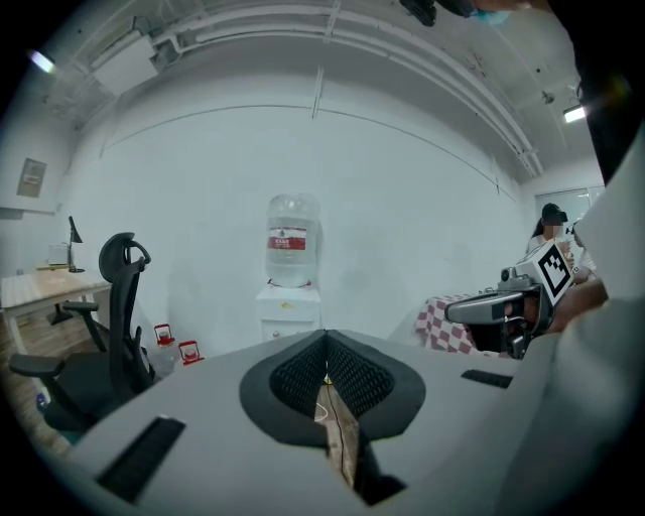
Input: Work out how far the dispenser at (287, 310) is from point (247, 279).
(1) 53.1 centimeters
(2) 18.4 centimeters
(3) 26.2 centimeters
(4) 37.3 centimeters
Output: 4
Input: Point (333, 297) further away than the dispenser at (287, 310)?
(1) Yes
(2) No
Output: 1
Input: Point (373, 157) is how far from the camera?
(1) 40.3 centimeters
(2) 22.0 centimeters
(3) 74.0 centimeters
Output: 3
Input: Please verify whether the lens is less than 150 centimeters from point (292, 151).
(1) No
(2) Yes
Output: 2
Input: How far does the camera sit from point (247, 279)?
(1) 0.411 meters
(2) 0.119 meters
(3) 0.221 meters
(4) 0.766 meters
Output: 4
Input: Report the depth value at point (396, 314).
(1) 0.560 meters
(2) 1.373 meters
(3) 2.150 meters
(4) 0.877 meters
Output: 4
